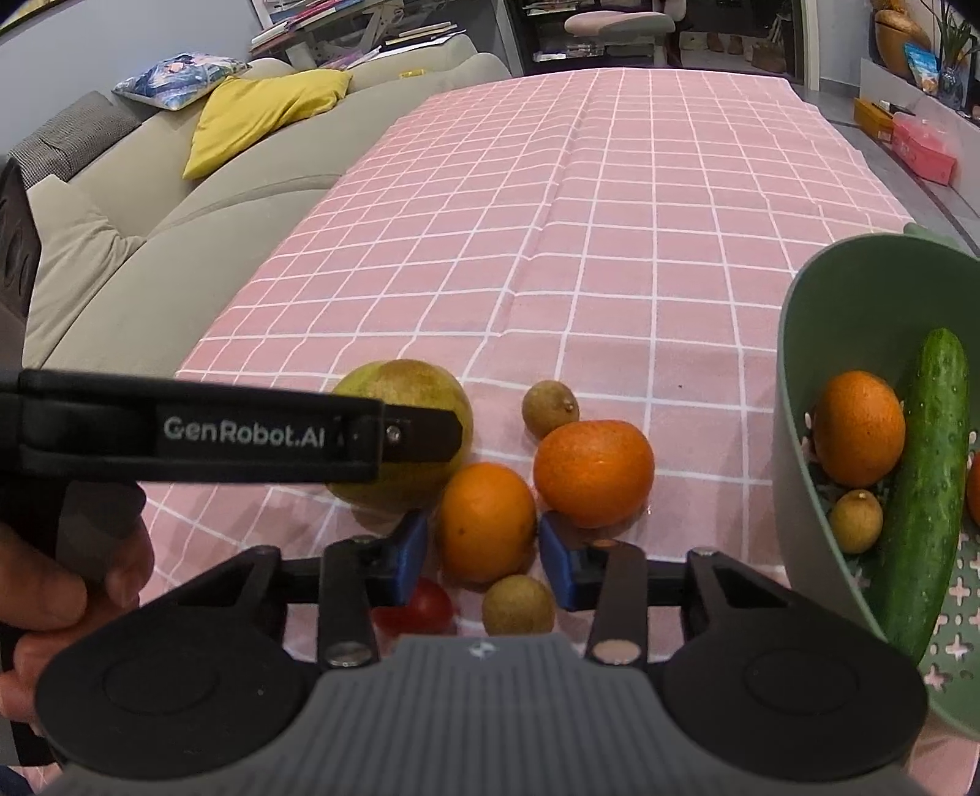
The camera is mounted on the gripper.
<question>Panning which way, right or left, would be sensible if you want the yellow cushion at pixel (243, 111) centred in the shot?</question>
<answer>left</answer>
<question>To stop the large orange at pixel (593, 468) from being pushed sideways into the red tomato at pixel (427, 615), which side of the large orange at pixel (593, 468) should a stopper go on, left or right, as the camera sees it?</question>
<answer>left</answer>
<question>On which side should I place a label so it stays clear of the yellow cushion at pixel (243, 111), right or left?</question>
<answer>right</answer>
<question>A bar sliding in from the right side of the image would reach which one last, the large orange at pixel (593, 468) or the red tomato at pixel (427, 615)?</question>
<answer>the red tomato</answer>
